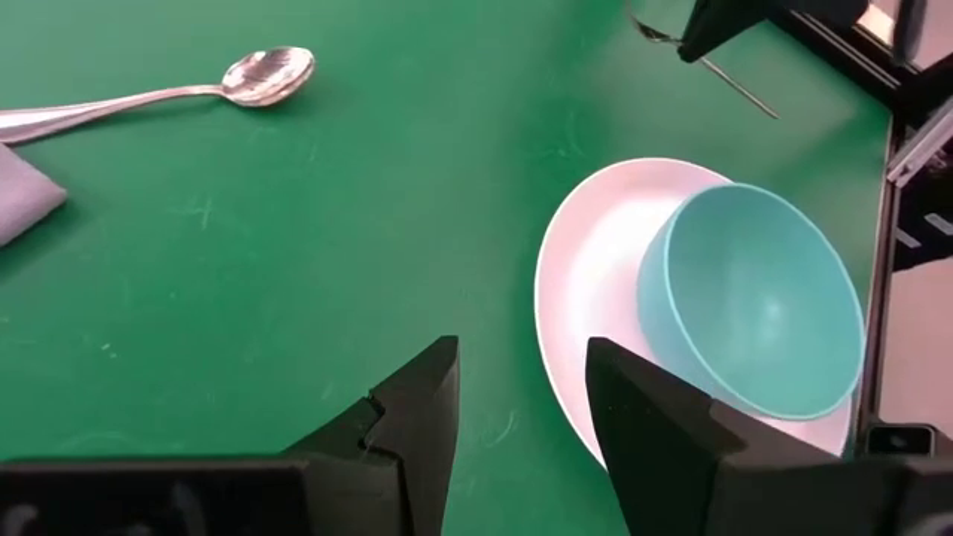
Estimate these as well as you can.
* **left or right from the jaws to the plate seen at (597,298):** right
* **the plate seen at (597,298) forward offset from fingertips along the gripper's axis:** 23.1 cm
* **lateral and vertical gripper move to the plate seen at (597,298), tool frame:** right by 7.5 cm / down by 8.3 cm
